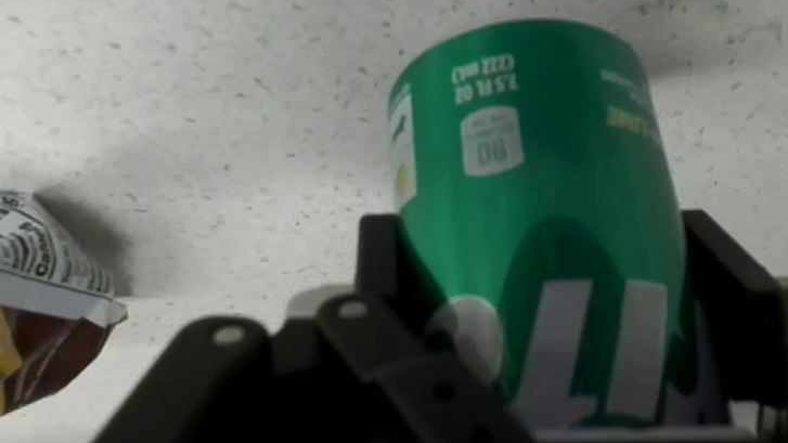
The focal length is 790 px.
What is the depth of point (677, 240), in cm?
14.0
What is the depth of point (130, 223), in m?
0.273
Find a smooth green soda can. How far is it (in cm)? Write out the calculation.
Pixel: (544, 152)
Edge pixels: (418, 262), (676, 198)
Size in the image = sqrt((676 - 418)**2 + (262 - 198)**2) = 266 px
True size ~ 4.8 cm
Distance = focal length * true size / size in the image = 790 * 4.8 / 266 = 14.3 cm
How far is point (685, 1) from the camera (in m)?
0.215
